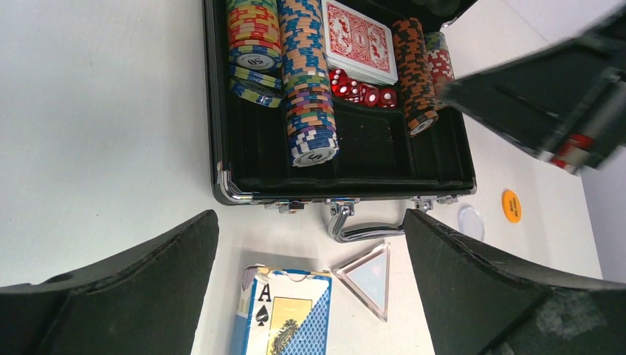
<question>Estimate the camera's range to the spot at (400, 251).
(1) 52.7 centimetres
(2) 32.2 centimetres</question>
<answer>2</answer>
<question>From this vantage point, how far off is the spot at (190, 229)?
(1) 11.5 centimetres
(2) 50.0 centimetres
(3) 24.0 centimetres
(4) 104.3 centimetres</question>
<answer>1</answer>
<question>Any idea how far the spot at (481, 161) is from the spot at (191, 25)?
(1) 76.9 centimetres
(2) 40.7 centimetres</question>
<answer>2</answer>
<question>What's the depth to the spot at (481, 161)?
(1) 31.4 centimetres
(2) 45.4 centimetres</question>
<answer>2</answer>
<question>What is the distance between the camera and the spot at (177, 309)?
(1) 10.4 centimetres
(2) 5.5 centimetres</question>
<answer>1</answer>
<question>How far is the spot at (286, 292) from me, looking through this camera?
(1) 40.9 centimetres
(2) 11.5 centimetres
(3) 21.7 centimetres
(4) 77.0 centimetres</question>
<answer>3</answer>
